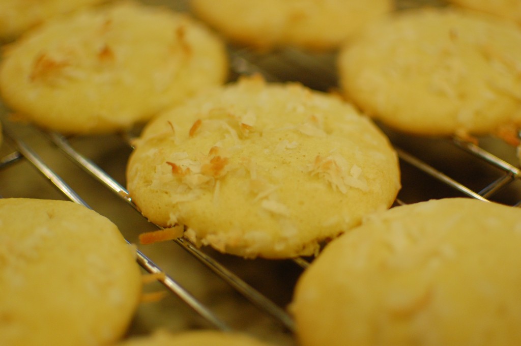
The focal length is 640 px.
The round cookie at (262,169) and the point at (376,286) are 0.04 meters apart.
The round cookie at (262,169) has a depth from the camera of 0.15 meters.
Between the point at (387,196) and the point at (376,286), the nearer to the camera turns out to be the point at (376,286).
